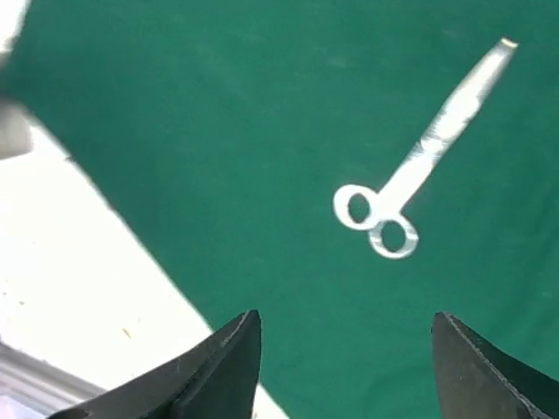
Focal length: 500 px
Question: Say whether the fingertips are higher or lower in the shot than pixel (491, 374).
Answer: higher

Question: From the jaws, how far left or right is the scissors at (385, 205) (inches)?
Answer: right 0.9 in

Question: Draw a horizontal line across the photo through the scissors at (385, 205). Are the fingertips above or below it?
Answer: below

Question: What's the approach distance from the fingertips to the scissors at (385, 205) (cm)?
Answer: 13.5 cm

